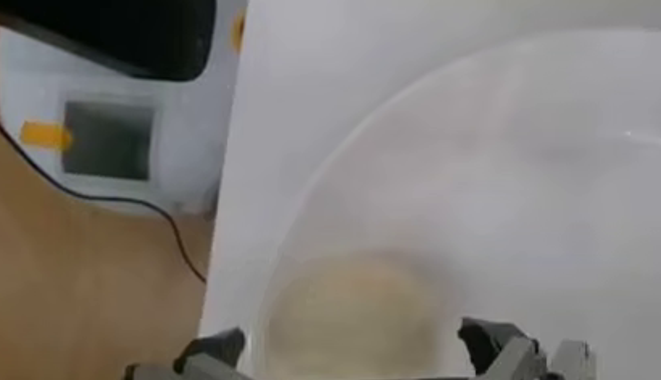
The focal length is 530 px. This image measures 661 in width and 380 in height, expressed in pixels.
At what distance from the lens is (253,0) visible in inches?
11.80

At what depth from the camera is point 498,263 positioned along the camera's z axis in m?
0.255

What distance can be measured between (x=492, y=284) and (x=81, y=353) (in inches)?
40.41

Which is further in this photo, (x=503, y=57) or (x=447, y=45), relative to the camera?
(x=447, y=45)

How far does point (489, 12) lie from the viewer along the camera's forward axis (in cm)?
28.1

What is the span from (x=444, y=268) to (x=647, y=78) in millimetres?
126

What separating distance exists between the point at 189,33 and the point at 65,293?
610mm

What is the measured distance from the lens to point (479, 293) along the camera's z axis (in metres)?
0.255

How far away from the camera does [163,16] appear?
80.4 cm

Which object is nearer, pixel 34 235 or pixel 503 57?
pixel 503 57

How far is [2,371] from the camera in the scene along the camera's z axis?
107.4 centimetres

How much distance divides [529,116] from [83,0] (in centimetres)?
64.4

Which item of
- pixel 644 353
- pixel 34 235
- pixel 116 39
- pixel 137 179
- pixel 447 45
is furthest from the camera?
pixel 34 235

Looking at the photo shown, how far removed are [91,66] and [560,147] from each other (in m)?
0.797

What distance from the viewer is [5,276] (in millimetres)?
1103

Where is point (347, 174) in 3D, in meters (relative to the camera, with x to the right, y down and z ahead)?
(0.008, -0.007, 0.255)

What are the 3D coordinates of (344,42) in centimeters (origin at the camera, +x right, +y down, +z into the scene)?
(0.7, -7.9, 28.9)

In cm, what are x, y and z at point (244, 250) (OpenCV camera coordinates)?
(-4.5, 3.2, 27.7)

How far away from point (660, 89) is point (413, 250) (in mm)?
133

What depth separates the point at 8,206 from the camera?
3.685 ft

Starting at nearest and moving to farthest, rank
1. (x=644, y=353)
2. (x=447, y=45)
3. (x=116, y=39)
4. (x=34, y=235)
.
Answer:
(x=644, y=353) → (x=447, y=45) → (x=116, y=39) → (x=34, y=235)

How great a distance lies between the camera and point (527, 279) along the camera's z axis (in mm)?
253

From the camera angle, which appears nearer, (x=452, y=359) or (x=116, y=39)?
(x=452, y=359)
